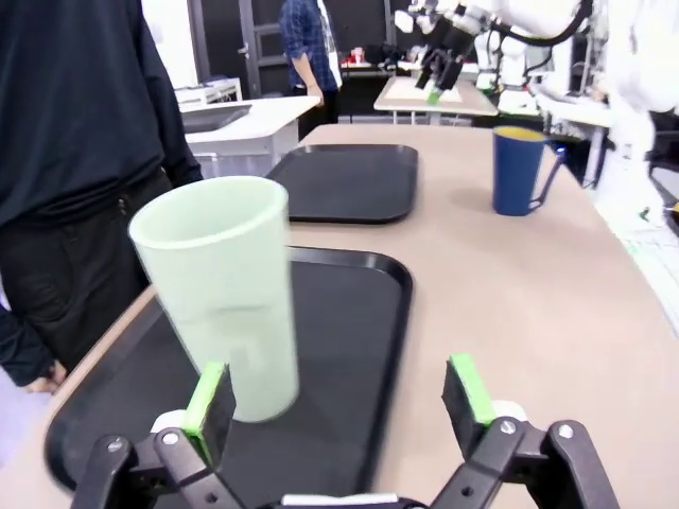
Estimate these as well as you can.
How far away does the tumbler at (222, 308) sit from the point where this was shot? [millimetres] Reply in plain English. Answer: Measured from the camera, the tumbler at (222, 308) is 192mm away.
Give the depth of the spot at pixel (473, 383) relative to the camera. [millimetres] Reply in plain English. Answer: The depth of the spot at pixel (473, 383) is 114mm.
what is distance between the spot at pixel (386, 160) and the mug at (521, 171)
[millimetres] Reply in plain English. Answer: As the crow flies, the spot at pixel (386, 160) to the mug at (521, 171) is 300mm.
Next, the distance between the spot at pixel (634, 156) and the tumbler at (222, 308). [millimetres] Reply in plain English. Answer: The segment joining the spot at pixel (634, 156) and the tumbler at (222, 308) has a length of 903mm.
